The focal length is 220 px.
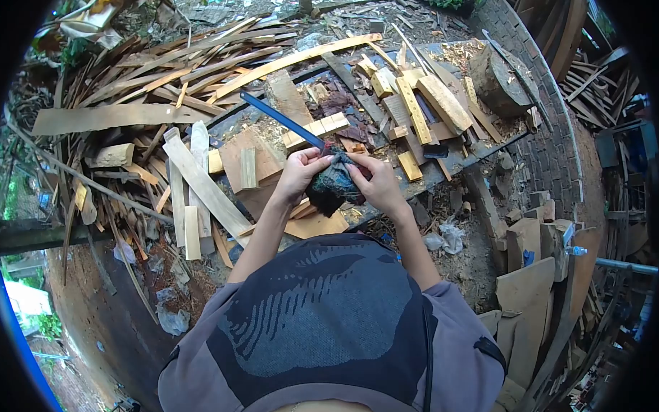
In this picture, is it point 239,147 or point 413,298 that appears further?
point 239,147

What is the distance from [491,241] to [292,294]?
181.0cm

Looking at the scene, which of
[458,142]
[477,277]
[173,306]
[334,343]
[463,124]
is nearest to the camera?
[334,343]

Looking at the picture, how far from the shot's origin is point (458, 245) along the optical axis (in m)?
1.401

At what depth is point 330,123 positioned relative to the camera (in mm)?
622

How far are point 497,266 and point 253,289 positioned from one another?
198.9 cm

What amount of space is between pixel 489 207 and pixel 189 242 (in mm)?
1859

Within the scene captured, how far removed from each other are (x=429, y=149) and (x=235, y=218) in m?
0.773

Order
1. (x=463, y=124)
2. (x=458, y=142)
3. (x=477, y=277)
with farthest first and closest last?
(x=477, y=277) > (x=458, y=142) > (x=463, y=124)

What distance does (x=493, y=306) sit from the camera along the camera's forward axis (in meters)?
1.476

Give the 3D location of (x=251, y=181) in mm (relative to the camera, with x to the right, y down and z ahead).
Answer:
(-222, -71, 604)

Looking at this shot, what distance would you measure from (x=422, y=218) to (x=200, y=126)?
4.669ft

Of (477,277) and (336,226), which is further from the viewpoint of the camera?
(477,277)

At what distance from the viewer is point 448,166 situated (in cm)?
83.7

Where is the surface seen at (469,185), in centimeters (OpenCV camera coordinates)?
(107.0, -15.6, 143.6)

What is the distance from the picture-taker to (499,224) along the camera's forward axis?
1.416m

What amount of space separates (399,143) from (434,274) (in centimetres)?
59.0

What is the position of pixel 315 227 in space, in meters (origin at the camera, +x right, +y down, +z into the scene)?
(-0.050, 0.073, 0.769)

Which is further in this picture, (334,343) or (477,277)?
(477,277)

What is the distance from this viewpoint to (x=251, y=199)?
69.2cm

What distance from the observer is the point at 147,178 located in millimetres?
1157

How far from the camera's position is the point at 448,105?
73.4cm

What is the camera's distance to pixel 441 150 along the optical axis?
30.18 inches
